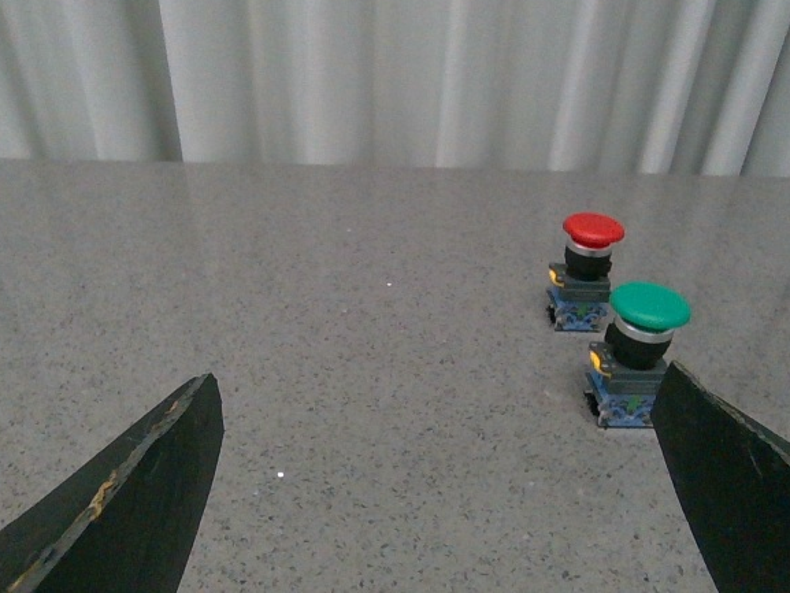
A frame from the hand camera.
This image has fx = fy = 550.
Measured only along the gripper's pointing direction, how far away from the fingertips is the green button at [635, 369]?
around 14.4 cm
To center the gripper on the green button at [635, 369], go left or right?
right
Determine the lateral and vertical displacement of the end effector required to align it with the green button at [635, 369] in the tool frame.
right: 12.6 cm / down: 11.7 cm
